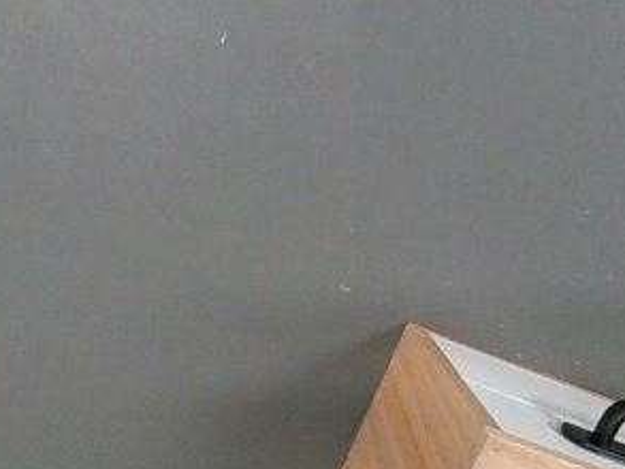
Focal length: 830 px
Compute the depth of the surface at <414, 209> in camera coordinates. Reply in plain English. -> Roughly 62.8 cm.
Let me know the depth of the surface at <427, 352>. Reply in plain English. -> Roughly 57.7 cm.
So how far away from us is the surface at <109, 1> in this picture? Reply in plain English. -> Around 58.2 cm.
From where this photo was taken, how far away is the surface at <350, 418>? Reply in plain English. -> It's roughly 65.3 cm from the lens.
